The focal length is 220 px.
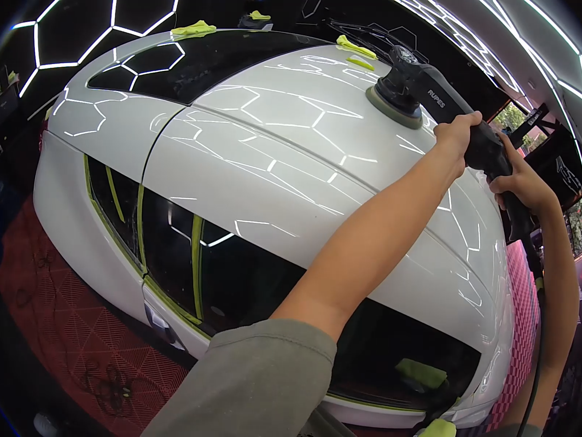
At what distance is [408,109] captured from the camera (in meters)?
0.365

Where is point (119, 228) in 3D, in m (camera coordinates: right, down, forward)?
(-0.367, 0.017, 0.373)

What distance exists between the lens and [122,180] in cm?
29.9

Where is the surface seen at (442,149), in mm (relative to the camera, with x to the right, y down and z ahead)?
(174, -82, 205)

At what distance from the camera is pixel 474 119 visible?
21.0 centimetres

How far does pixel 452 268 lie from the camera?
1.115 ft

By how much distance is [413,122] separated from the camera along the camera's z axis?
384 millimetres

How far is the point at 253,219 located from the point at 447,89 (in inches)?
14.71

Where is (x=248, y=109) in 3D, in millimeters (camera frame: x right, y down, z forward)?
(-296, -766, 1416)

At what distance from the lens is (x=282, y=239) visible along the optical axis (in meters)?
0.286

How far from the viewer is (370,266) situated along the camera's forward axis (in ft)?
0.542

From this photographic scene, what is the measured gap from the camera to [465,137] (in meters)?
0.208

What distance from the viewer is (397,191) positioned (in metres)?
0.193
